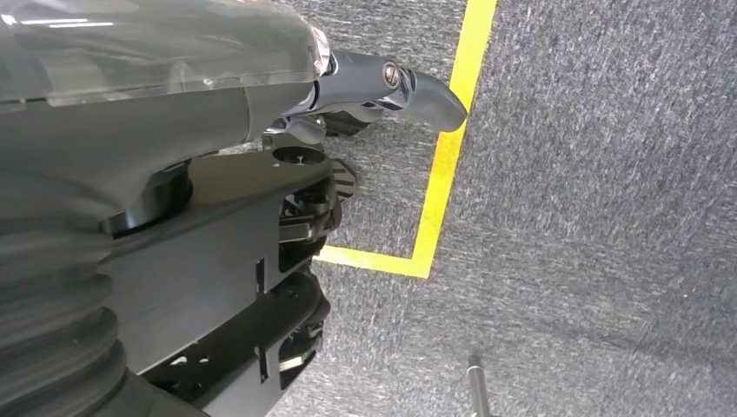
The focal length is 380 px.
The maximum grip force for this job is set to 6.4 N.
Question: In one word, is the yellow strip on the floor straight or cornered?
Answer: Cornered

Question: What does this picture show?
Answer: A dark robotic hand or gripper is seen from above a grey carpet marked with a yellow strip, with a thin metallic rod near the bottom edge.

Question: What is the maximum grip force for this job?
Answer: The maximum grip force is 6.4 N.

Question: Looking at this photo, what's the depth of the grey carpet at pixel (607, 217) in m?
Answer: 0.544

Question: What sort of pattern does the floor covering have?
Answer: Streaky, speckled flecks

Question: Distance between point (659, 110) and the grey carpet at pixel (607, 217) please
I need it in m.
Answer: 0.158

